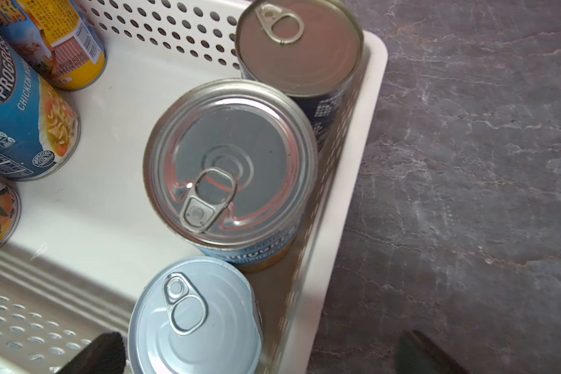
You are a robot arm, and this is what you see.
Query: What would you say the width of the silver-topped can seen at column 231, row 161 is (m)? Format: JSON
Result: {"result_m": 0.086}
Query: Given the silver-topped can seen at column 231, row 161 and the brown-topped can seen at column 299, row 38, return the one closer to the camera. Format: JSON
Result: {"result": "silver-topped can"}
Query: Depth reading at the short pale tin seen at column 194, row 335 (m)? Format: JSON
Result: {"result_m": 0.163}
